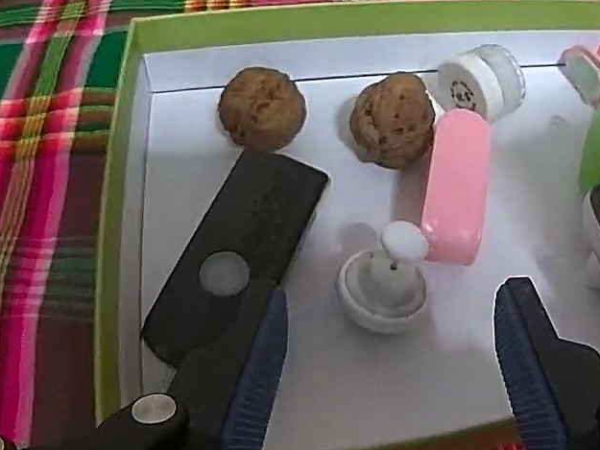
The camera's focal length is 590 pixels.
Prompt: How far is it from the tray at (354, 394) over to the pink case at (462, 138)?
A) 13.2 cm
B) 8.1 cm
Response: B)

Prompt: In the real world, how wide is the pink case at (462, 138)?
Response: 1.8 cm.

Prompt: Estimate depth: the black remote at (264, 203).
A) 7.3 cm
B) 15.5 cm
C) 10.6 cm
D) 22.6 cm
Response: B)

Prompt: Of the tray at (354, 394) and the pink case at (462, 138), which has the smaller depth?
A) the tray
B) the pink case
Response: A)

